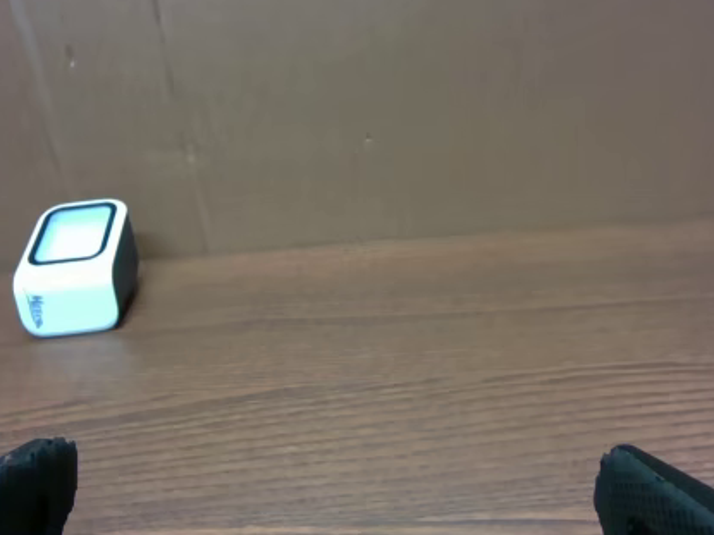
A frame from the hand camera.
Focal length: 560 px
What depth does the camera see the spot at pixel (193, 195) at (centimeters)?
About 62.0 cm.
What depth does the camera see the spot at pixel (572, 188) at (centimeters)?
About 62.8 cm.
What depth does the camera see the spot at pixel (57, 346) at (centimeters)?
About 48.6 cm.
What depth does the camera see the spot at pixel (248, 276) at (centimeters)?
About 58.5 cm.
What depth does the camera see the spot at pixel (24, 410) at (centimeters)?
About 40.7 cm.
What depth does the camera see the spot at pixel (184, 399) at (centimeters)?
About 40.4 cm.
